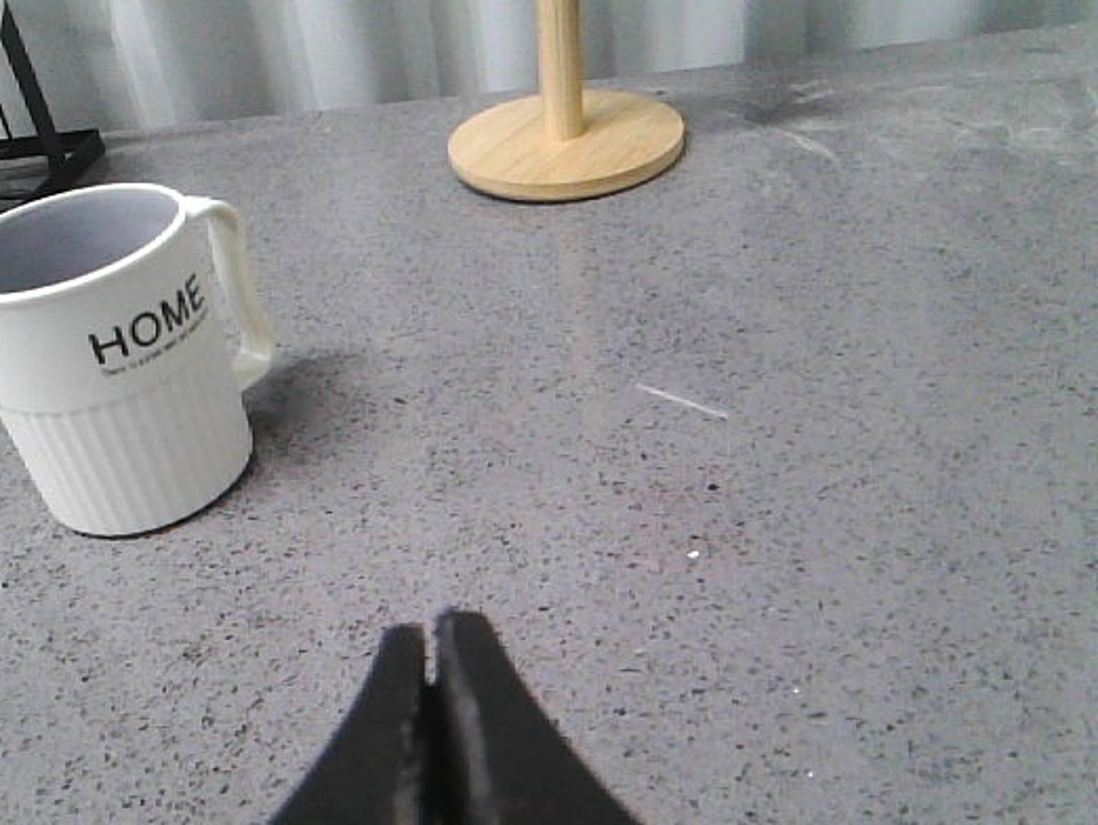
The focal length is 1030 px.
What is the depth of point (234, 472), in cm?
36.7
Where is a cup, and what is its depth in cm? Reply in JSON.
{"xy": [76, 302], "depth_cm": 30.3}
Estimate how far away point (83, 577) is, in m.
0.341
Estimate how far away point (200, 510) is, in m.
0.361
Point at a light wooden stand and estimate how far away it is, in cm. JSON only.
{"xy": [562, 144], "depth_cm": 55.4}
